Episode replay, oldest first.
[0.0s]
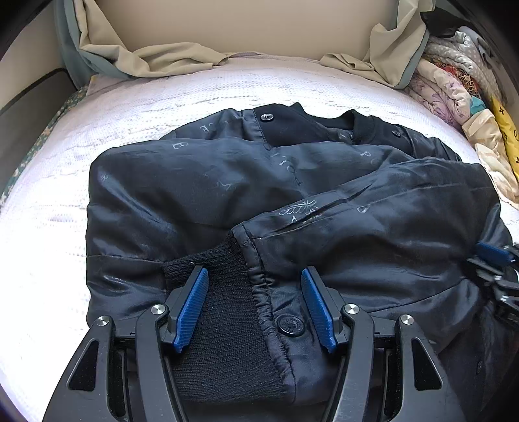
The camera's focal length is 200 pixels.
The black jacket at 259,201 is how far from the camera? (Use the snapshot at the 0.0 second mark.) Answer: 5.0 inches
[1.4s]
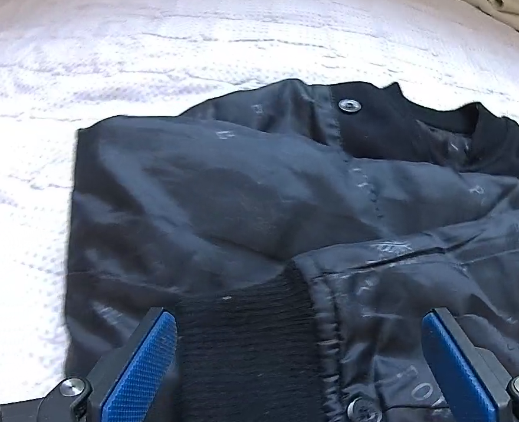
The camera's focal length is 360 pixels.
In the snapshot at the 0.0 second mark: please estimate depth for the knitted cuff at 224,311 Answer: 3.9 inches
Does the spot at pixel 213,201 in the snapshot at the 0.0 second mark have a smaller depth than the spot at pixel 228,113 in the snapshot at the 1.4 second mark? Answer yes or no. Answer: Yes
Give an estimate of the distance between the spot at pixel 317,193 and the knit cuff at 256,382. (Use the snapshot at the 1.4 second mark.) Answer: 4.0 inches
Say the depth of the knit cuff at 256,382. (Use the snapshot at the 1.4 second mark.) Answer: 4.9 inches
